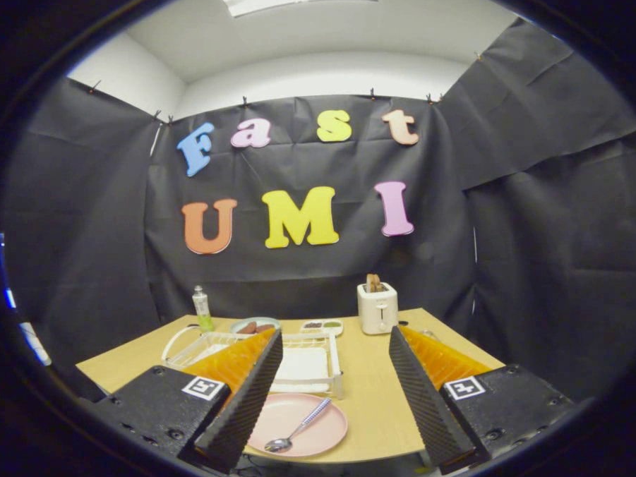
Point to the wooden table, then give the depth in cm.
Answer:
(375,399), 32.1 cm

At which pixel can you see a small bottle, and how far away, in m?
(202, 308), 0.761 m

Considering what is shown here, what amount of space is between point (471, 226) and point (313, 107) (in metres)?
1.178

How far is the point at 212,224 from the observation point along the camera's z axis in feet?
3.499

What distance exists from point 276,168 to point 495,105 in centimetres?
117.4

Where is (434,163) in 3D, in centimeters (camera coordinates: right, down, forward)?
(63.7, -48.7, 108.2)

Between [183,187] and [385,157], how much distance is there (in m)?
1.116

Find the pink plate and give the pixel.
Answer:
(318, 427)

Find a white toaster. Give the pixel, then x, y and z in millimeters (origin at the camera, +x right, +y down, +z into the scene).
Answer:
(377, 306), at (189, 254, 691)

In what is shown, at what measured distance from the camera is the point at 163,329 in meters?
0.695

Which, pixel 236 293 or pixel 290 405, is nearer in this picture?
pixel 290 405

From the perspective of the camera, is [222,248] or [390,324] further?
[222,248]

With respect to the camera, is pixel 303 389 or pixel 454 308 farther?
pixel 454 308

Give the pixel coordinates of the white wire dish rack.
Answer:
(311, 364)

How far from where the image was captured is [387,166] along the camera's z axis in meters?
1.095

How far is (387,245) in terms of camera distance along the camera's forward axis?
105.8 centimetres

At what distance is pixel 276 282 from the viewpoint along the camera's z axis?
104.8 cm

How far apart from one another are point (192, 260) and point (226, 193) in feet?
1.419

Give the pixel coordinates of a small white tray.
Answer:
[321, 327]

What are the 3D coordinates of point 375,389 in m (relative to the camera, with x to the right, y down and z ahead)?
(0.111, 0.362, 0.359)

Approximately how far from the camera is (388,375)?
1.344ft

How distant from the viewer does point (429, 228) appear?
1.058m

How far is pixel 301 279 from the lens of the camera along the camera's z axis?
41.31 inches
